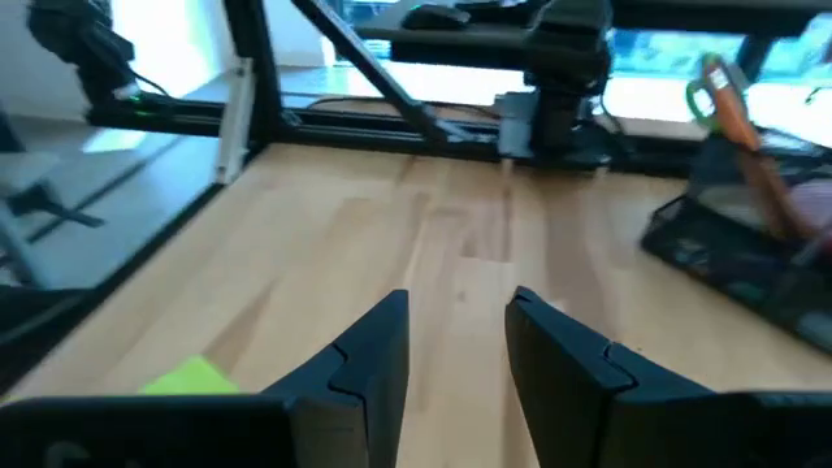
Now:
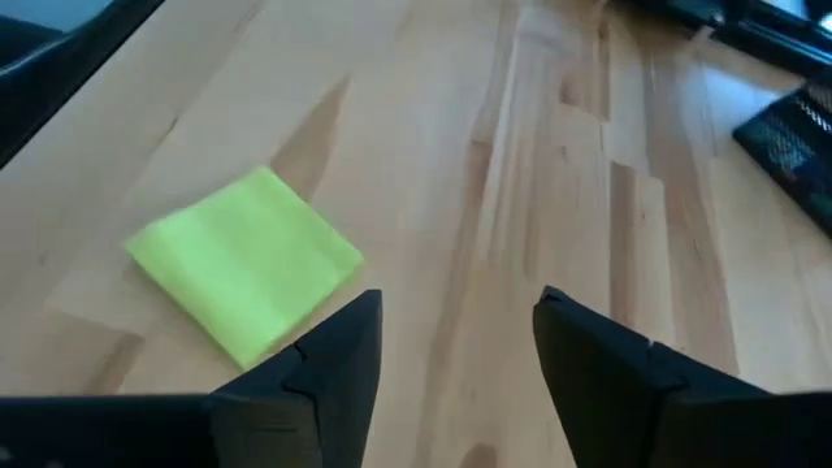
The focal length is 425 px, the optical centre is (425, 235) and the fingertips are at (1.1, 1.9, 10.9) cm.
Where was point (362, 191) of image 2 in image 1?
[273, 362]
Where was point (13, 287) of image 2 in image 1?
out of view
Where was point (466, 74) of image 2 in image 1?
[377, 254]
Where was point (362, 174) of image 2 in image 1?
[275, 349]
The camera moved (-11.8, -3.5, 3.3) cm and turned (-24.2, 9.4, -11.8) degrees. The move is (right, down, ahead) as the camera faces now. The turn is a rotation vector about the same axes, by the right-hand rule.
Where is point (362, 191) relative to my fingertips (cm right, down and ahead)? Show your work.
Same point in image 1: (273, 362)
Lens distortion: small
With the camera's turn undone = (273, 362) rotated by (24.2, -9.4, 11.8) degrees = (187, 139)
Parallax in x = 187 − 362 = -175 px
Pixels from centre = 187 − 425 = -238 px
Depth = (focal length × move right − pixels from centre × move ahead) ÷ parallax = (425 × (-11.8) − (-238) × 3.3) ÷ (-175) = (-5015 − (-785.4)) ÷ (-175) = -4229.6 ÷ (-175) = 24.2 cm
Right of the camera = (x − centre x) × depth ÷ focal length = (362 − 425) × 24.2 ÷ 425 = -3.6 cm
Down from the camera = (y − centre y) × depth ÷ focal length = (191 − 235) × 24.2 ÷ 425 = -2.5 cm
Offset = (right, down, depth) − fingertips = (-3.6, -2.5, 24.2) − (1.1, 1.9, 10.9) = (-4.7, -4.4, 13.3) cm
Between the fingers? no
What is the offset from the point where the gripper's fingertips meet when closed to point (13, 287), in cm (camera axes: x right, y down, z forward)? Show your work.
Same point in image 1: out of view, so can't triangulate
Depth ≈ 17.5 cm
Right of the camera ≈ -17.2 cm
Down from the camera ≈ 2.2 cm
Offset = (right, down, depth) − fingertips = (-17.2, 2.2, 17.5) − (1.1, 1.9, 10.9) = (-18.3, 0.3, 6.6) cm
Between the fingers? no
